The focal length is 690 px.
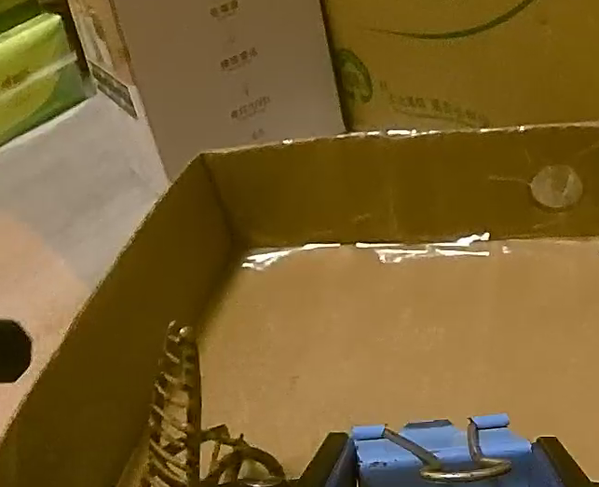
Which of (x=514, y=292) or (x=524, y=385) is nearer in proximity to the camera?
(x=524, y=385)

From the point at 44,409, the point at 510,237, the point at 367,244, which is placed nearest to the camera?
the point at 44,409

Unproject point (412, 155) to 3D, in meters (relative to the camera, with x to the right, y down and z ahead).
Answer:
(0.053, -0.042, 0.326)

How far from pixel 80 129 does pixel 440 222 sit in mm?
404

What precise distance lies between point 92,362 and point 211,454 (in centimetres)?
6.3

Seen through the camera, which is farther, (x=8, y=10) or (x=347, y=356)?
(x=8, y=10)

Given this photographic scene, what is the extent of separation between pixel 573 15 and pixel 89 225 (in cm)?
33.6

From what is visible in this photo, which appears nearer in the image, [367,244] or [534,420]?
[534,420]

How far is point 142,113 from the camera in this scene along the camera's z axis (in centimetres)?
40.8

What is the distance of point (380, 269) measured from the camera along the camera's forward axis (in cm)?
34.6

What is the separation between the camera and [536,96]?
32.2cm

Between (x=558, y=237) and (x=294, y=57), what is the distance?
21.0 centimetres

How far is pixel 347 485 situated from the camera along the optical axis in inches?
4.75

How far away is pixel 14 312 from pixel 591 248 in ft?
1.096

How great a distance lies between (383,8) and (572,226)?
0.552ft

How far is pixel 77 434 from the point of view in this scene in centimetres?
25.5

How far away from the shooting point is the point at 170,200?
334 mm

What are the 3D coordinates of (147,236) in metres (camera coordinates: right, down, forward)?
(-0.070, -0.004, 0.315)

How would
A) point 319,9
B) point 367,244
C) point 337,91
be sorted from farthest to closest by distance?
1. point 337,91
2. point 319,9
3. point 367,244

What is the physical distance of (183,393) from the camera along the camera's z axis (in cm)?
22.2

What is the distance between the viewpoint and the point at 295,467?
262 mm

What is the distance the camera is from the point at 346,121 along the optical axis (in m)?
0.491

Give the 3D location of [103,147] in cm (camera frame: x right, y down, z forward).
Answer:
(-16.7, -8.1, 57.2)
